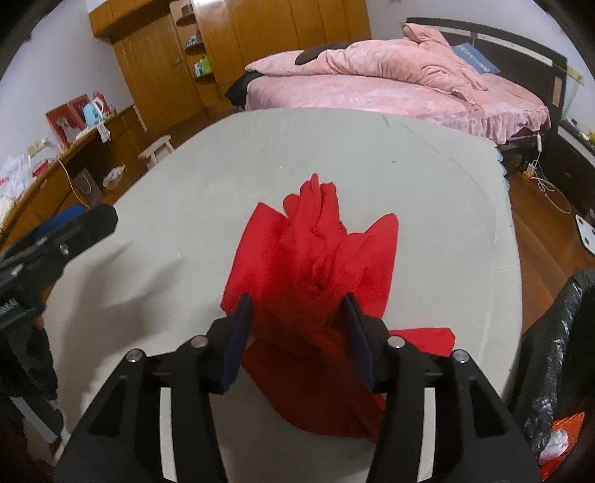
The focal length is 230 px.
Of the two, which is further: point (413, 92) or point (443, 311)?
point (413, 92)

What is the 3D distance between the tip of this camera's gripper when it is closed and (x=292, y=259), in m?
0.03

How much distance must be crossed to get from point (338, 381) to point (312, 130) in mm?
328

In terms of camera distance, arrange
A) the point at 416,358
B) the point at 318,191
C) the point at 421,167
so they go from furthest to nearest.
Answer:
the point at 421,167 > the point at 318,191 > the point at 416,358

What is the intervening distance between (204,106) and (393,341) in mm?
3489

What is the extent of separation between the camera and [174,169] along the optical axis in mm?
340

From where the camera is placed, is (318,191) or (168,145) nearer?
(318,191)

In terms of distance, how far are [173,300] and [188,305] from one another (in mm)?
18

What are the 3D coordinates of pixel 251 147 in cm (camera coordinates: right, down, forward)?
(-7.1, -14.5, 31.7)

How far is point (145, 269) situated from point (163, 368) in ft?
0.56

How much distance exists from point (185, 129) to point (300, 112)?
9.353 feet

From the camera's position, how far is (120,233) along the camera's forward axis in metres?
0.25

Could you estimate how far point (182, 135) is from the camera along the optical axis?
228.3 centimetres

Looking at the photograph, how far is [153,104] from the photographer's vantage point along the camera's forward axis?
2.41 metres

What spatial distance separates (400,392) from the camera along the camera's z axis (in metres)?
0.05

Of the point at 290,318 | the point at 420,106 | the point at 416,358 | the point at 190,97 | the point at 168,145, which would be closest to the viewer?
the point at 416,358

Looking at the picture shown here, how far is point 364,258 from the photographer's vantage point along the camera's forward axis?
0.14 m

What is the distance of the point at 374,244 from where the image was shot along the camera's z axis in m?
0.15

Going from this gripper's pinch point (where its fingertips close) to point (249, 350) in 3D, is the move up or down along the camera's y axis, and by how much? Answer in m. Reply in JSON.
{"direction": "down", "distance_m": 0.024}

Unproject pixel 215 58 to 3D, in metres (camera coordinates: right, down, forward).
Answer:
(-1.019, -2.289, 1.971)

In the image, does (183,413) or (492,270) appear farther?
(492,270)

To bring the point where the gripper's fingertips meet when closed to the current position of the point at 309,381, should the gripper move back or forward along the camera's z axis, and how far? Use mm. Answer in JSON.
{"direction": "back", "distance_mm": 26}

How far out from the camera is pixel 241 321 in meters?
0.09

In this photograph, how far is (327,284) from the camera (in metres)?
0.13

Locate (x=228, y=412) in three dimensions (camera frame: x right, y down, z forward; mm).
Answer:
(-42, 101, 104)

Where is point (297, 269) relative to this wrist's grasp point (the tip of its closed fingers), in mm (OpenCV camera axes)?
(-2, -21, 6)

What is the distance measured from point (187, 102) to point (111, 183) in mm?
2283
